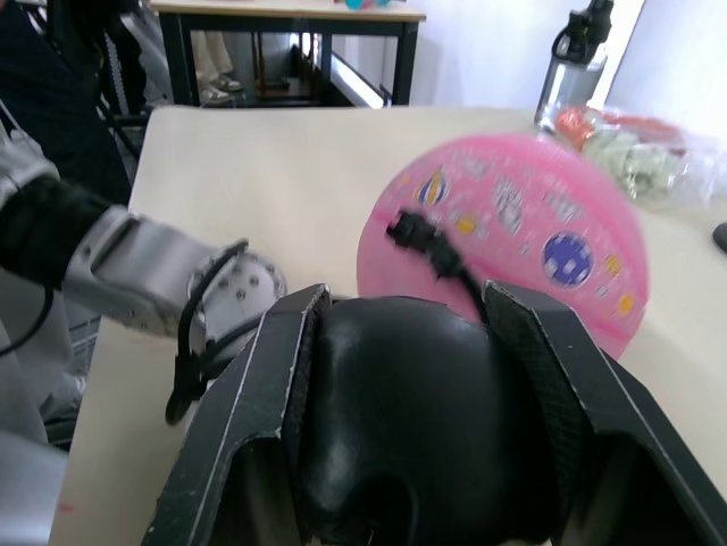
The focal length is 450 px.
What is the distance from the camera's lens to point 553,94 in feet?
2.40

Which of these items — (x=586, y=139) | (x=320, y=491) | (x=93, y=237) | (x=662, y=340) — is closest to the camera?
(x=320, y=491)

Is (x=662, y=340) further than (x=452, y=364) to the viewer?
Yes

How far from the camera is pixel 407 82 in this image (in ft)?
4.95

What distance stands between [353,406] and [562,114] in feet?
2.42

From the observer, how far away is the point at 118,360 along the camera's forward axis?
0.31 meters

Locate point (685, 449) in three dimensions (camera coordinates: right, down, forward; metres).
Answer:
(0.042, 0.023, 0.056)

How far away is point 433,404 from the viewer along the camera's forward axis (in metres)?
0.07

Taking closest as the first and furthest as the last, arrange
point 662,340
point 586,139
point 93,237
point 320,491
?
point 320,491 → point 93,237 → point 662,340 → point 586,139

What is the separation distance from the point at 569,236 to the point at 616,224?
0.099 ft

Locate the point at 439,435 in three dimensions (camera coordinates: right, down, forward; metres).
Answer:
(0.011, 0.024, 0.064)

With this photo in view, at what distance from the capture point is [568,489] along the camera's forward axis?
61 mm

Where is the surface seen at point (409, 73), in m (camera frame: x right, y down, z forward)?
(0.155, -0.669, 1.490)

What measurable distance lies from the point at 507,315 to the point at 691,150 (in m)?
0.64

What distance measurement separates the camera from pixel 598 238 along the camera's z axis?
0.22m

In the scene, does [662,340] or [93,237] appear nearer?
[93,237]

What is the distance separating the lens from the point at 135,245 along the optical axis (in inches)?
10.11

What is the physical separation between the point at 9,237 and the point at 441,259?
231 mm

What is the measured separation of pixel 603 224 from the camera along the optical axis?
8.68 inches

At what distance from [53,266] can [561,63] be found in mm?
755

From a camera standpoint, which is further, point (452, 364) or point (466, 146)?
point (466, 146)

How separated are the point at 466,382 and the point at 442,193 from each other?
0.18 metres

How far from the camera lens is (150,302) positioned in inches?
9.71
